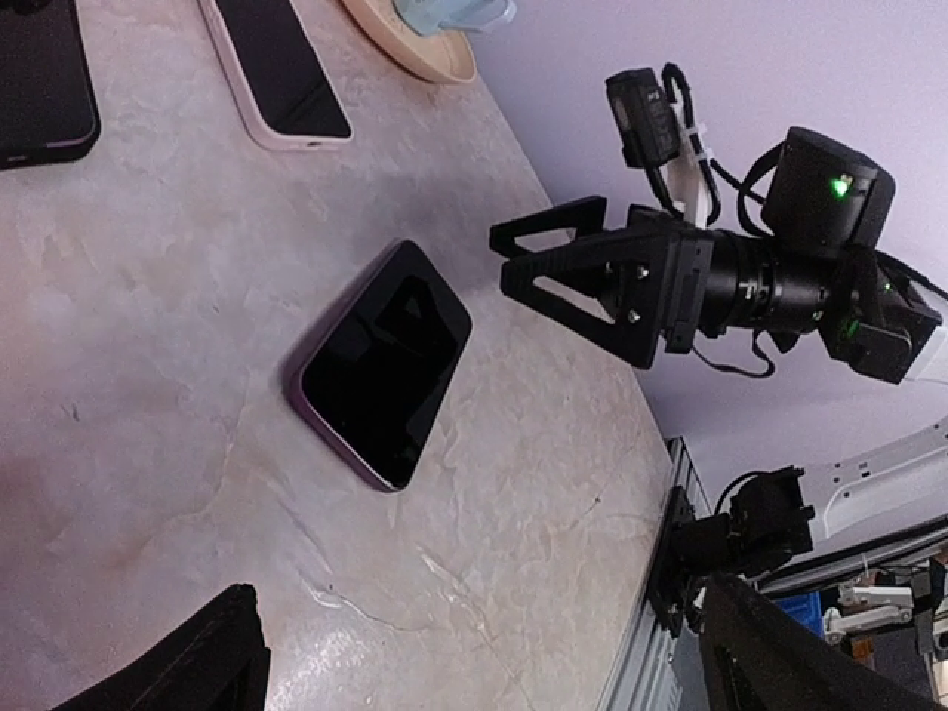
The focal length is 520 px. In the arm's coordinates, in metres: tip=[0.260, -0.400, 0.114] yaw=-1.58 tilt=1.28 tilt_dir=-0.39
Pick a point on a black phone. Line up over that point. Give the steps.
Black phone: at (371, 388)
Where the gripper would land: (235, 628)
Error right in the image ≈ 0.041 m
Error up in the image ≈ 0.114 m
Image right, in the arm's axes = (cos(yaw), sin(yaw)) = (cos(-1.58), sin(-1.58)) = (-0.009, -1.000)
Image up, in the arm's axes = (-sin(yaw), cos(yaw)) = (1.000, -0.009)
Move = error right × image right + error up × image up = 0.041 × (-0.009, -1.000) + 0.114 × (1.000, -0.009) = (0.114, -0.042) m
Target = tip + move = (0.260, -0.400) + (0.114, -0.042) = (0.374, -0.442) m
Length of the move = √(0.114² + (-0.042)²) = 0.121 m
Lined up before the move (within 0.02 m)? 0.121 ≥ 0.02, so no
